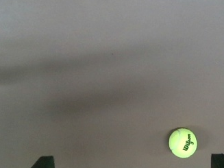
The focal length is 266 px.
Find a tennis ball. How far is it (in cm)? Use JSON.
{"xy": [183, 142], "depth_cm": 62.2}
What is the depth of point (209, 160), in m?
0.69
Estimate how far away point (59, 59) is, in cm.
64.3
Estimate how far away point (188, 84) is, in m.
0.65
